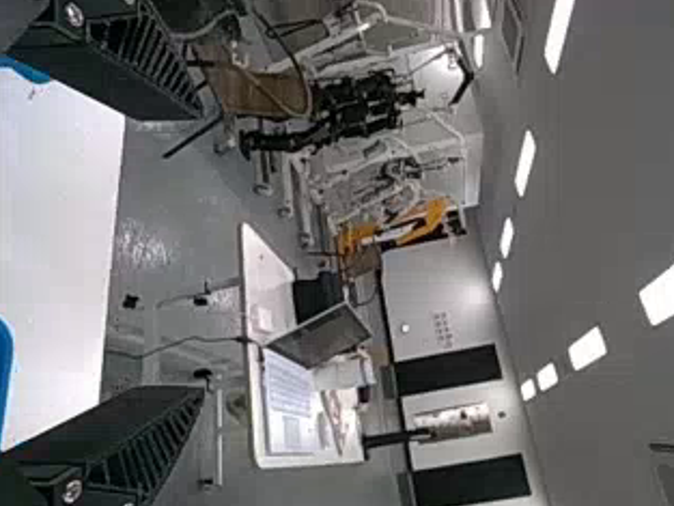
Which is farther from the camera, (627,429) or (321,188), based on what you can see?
(321,188)

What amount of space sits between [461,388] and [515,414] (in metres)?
1.06

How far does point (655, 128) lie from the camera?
9.185 feet

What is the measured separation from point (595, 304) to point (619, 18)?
2.61m

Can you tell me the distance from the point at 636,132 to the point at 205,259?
293.2 centimetres

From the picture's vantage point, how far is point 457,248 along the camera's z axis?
8105 millimetres

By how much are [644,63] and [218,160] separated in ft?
9.14

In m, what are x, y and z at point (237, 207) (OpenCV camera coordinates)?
(-0.673, -0.311, 3.279)

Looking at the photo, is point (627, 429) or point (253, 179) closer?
point (253, 179)

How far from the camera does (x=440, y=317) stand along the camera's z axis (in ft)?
26.54

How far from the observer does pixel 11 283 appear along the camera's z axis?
0.44m

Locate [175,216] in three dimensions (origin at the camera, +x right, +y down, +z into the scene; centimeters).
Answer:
(-80.9, -18.5, 242.9)

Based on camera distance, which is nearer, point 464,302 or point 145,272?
point 145,272

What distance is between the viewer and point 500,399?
26.343 feet

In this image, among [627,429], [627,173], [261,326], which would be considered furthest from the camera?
[627,429]

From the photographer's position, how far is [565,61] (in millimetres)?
3871

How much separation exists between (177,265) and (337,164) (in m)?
3.25

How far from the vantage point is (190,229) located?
2556 millimetres

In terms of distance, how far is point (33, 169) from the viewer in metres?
0.49

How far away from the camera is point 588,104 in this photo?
11.829 ft

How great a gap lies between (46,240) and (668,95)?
323.3 centimetres

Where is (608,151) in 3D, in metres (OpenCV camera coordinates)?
(2.118, -0.792, 3.469)

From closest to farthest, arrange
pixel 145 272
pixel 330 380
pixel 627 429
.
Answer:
1. pixel 330 380
2. pixel 145 272
3. pixel 627 429
